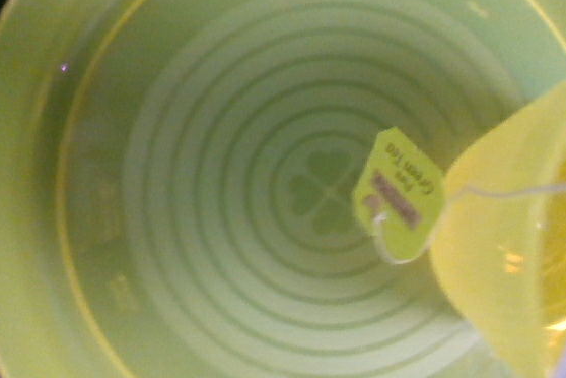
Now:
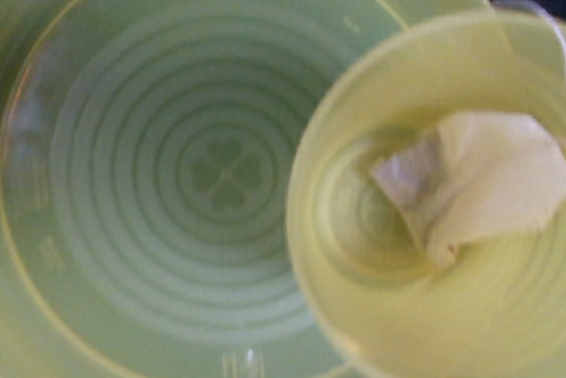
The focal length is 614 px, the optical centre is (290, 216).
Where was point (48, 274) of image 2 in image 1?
[120, 318]
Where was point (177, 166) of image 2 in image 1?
[271, 185]
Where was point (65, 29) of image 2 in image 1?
[137, 28]
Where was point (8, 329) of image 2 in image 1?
out of view
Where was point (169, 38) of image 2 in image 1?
[260, 33]
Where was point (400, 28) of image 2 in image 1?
[534, 14]
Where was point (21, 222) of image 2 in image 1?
[88, 256]
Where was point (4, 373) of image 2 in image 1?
out of view
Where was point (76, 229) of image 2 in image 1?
[153, 263]
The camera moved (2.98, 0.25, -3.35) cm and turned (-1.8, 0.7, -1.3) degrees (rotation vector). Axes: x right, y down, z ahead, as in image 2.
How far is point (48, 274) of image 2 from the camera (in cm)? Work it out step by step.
Match in image 1: (120, 318)
Lens distortion: small
Corrected for the turn = (120, 318) rotated by (1.8, -0.7, 1.3) degrees = (111, 295)
Shift in x = 111 − 48 = 63 px
Pixels from centre = 111 − 290 = -179 px
Depth = (focal length × move right − pixels from centre × move ahead) ÷ shift = (614 × 2.98 − (-179) × (-3.35)) ÷ 63 = (1829.72 − 599.65) ÷ 63 = 1230.07 ÷ 63 = 19.5 cm
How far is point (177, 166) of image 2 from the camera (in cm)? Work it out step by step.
Match in image 1: (271, 185)
Lens distortion: small
Corrected for the turn = (271, 185) rotated by (1.8, -0.7, 1.3) degrees = (264, 165)
Shift in x = 264 − 177 = 87 px
Pixels from centre = 264 − 290 = -26 px
Depth = (focal length × move right − pixels from centre × move ahead) ÷ shift = (614 × 2.98 − (-26) × (-3.35)) ÷ 87 = (1829.72 − 87.1) ÷ 87 = 1742.62 ÷ 87 = 20.0 cm
